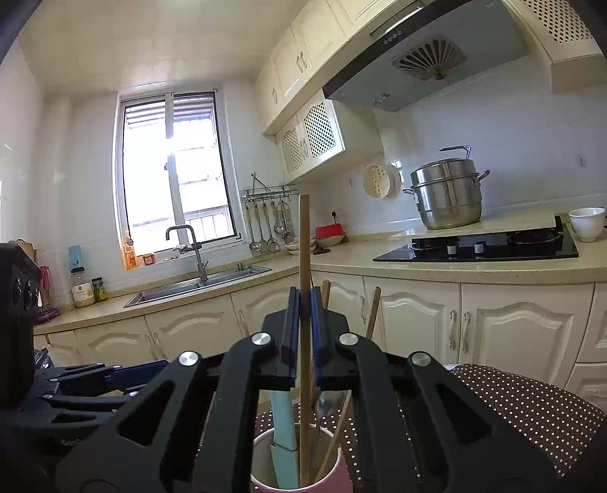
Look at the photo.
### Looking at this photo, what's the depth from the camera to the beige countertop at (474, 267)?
485 millimeters

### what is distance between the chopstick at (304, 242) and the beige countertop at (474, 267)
566 millimeters

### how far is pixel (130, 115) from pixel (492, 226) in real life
2265 millimeters

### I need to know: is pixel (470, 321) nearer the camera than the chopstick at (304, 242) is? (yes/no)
no

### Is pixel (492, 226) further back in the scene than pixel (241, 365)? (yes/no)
yes

